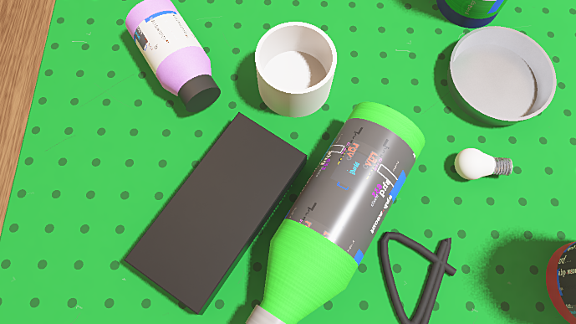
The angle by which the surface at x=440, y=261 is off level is 0 degrees.
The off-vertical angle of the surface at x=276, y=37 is 1 degree.
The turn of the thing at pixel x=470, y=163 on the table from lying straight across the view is 5 degrees.
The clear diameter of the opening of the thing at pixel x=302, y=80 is 5.5 centimeters.
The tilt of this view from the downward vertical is 17 degrees.
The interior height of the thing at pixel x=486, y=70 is 1.8 centimeters.
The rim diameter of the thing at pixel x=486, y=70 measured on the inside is 8.1 centimeters.
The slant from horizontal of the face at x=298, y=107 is 89 degrees.
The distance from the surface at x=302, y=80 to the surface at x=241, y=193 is 10.8 centimeters.
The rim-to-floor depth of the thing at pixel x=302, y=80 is 3.8 centimeters.
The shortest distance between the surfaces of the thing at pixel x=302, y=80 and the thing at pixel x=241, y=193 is 2.3 centimeters.
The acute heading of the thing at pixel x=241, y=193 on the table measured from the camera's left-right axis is 56 degrees.
